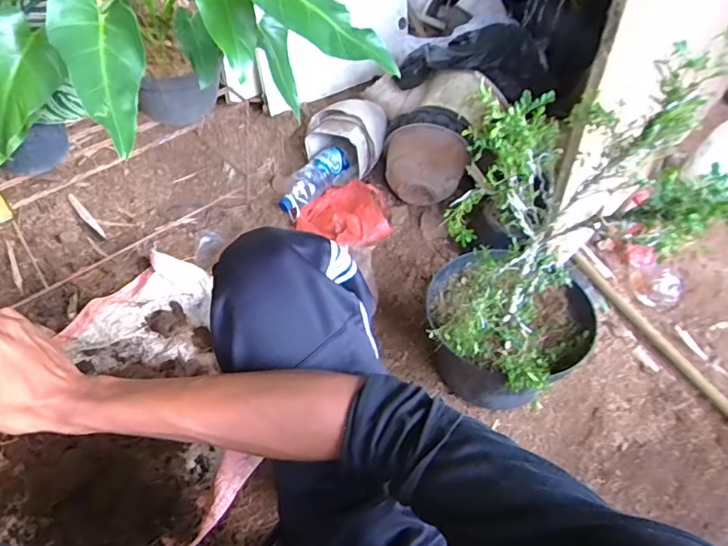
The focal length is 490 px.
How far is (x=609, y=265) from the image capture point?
122.7 cm

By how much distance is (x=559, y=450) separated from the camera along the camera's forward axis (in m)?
0.908

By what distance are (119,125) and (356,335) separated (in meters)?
0.366

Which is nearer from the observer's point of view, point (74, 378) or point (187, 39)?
point (74, 378)

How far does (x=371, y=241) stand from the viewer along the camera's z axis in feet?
3.950

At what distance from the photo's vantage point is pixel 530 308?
91.8cm

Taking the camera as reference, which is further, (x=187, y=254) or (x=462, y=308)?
(x=187, y=254)

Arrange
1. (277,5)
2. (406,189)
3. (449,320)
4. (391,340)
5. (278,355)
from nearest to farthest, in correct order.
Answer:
(278,355) < (277,5) < (449,320) < (391,340) < (406,189)

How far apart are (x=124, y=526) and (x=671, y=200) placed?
0.864 metres

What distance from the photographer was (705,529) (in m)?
0.847

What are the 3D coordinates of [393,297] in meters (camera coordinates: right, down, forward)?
(0.063, 0.054, 1.103)

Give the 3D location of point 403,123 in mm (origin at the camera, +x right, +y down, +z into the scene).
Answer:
(101, -394, 1318)

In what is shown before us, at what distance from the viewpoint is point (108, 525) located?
2.338 ft

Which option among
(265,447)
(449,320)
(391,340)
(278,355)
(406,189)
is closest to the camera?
(265,447)

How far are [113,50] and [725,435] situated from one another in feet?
3.811

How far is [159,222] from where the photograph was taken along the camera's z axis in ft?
3.883

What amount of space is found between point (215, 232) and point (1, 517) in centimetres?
68.6

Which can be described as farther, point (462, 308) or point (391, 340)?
point (391, 340)

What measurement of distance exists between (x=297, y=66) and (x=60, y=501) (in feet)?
4.321

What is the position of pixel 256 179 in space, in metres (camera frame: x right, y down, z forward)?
(-0.296, -0.256, 1.327)

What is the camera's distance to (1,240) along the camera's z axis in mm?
1084

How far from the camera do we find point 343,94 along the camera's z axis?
5.184 feet

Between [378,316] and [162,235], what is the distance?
21.54 inches
